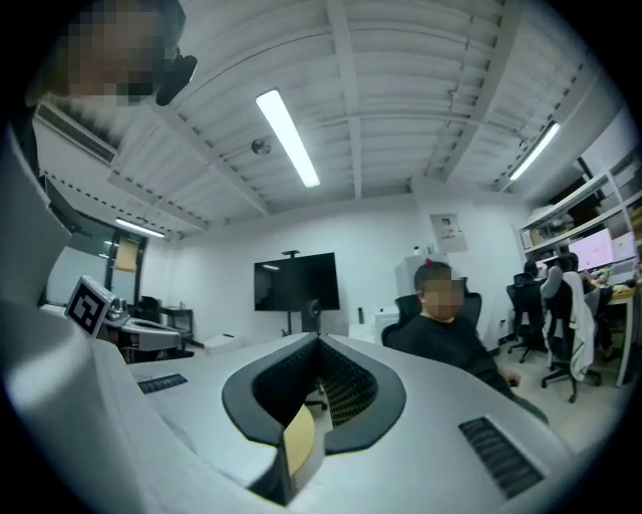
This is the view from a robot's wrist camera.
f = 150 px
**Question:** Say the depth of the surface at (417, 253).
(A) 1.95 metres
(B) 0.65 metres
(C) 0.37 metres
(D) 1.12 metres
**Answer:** (A) 1.95 metres

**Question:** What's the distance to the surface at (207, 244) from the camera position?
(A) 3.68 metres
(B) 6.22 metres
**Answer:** (A) 3.68 metres

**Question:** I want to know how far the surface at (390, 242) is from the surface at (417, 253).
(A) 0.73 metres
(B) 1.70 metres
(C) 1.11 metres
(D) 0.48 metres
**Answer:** (A) 0.73 metres

